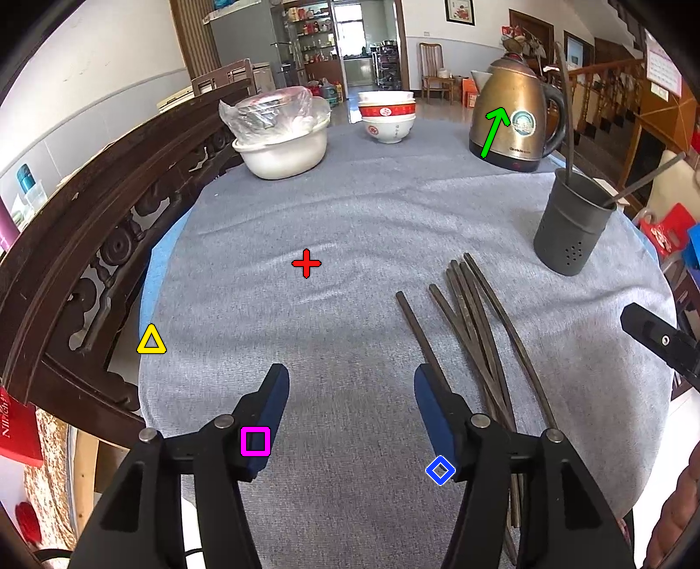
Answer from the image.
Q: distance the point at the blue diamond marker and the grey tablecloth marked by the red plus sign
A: approx. 0.236 metres
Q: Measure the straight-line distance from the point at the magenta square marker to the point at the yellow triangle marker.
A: approx. 0.264 metres
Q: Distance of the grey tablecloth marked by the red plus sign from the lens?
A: approx. 0.288 metres
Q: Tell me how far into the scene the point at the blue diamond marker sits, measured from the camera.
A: approx. 0.149 metres
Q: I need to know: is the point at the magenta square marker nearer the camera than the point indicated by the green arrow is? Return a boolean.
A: true
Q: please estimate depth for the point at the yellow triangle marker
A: approx. 0.246 metres
